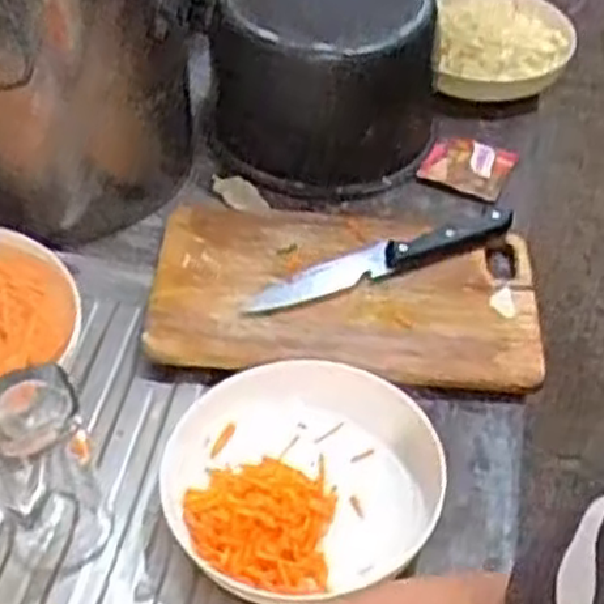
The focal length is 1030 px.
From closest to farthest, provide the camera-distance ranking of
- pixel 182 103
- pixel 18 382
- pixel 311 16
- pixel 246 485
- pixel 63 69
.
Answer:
pixel 18 382
pixel 246 485
pixel 63 69
pixel 182 103
pixel 311 16

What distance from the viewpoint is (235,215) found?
933mm

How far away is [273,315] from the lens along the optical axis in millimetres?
831

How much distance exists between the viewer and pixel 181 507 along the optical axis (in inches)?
27.47

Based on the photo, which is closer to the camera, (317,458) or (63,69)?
(317,458)

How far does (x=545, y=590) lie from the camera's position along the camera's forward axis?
0.383 m

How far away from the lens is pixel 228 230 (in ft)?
2.998

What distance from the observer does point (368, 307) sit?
0.844m

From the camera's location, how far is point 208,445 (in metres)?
0.752

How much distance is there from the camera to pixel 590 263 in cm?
218.6

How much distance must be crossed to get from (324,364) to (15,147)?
32.4 cm

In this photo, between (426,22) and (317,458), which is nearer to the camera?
(317,458)

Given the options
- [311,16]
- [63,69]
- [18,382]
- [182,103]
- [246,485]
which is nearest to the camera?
[18,382]

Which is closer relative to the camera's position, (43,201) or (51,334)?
(51,334)

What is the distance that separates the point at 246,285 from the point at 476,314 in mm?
190

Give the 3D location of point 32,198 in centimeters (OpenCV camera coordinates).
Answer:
(-23.7, -9.1, 89.6)

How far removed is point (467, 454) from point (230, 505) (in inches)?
7.20

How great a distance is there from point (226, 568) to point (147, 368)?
0.194m

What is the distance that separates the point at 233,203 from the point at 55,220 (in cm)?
16.1

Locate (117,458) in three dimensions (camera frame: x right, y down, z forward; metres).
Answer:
(-0.136, 0.115, 0.760)

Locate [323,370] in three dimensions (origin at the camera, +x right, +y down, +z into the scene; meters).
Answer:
(0.016, 0.051, 0.773)

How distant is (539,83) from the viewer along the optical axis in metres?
1.066

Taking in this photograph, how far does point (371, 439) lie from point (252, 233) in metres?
0.241
